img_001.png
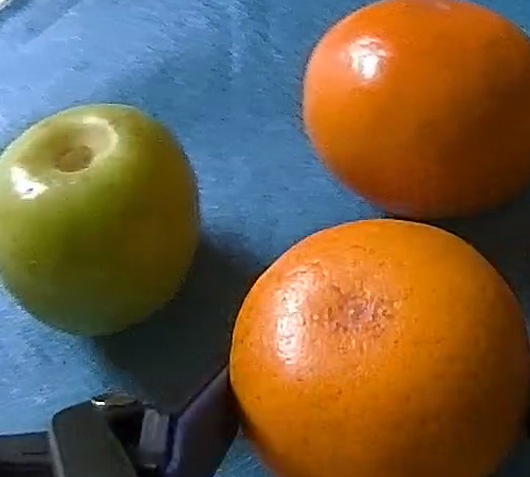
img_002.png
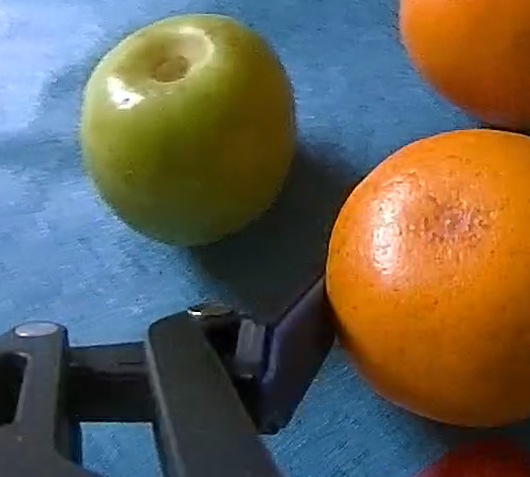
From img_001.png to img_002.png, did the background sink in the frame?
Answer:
no
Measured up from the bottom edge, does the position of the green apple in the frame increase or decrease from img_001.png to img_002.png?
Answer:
increase
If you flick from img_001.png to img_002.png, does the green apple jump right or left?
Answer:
right
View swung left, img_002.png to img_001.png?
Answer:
no
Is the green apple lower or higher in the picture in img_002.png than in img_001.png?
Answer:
higher
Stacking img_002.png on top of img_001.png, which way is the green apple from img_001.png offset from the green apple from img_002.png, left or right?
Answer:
left
